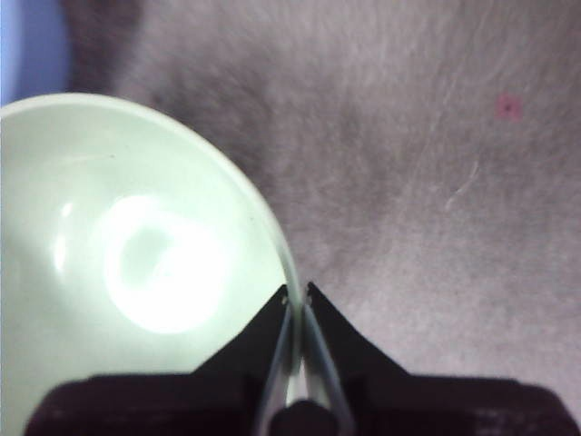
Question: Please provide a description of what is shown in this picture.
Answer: The picture shows a pale green bowl with its rim between the dark fingers of a gripper, above a mottled greyish surface, with part of a blue object in the upper left corner.

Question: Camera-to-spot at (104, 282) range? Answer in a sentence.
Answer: From where the picture was taken, the spot at (104, 282) is about 0.168 metres away.

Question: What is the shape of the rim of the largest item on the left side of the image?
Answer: The rim is round.

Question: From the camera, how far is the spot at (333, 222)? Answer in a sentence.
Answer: The range from the camera to the spot at (333, 222) is 0.189 metres.

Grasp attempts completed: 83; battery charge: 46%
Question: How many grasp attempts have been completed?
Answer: A total of 83 grasp attempts have been completed.

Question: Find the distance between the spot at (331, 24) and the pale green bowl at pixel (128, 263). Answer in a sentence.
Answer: The Euclidean distance from the spot at (331, 24) to the pale green bowl at pixel (128, 263) measures 0.135 metres.

